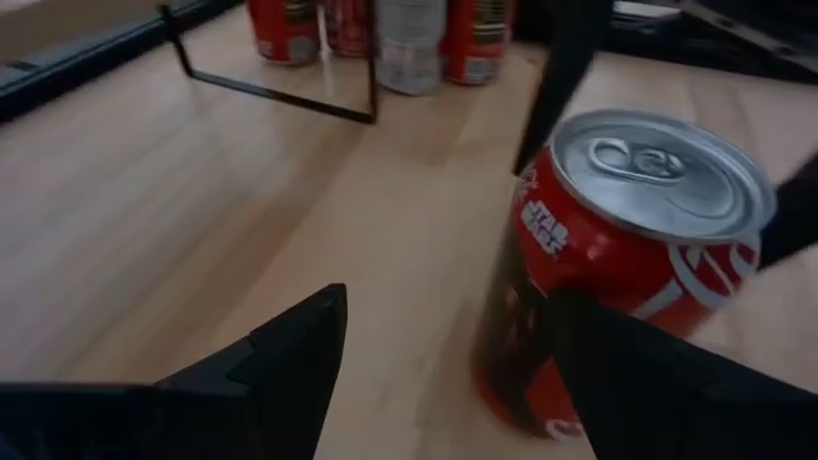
In this picture, the red can near (473, 30) is left of the gripper or right? Answer: Right
Moving forward 20 centimetres along where it's aimed, does the hand stay short of the red can near (473, 30)? Answer: Yep
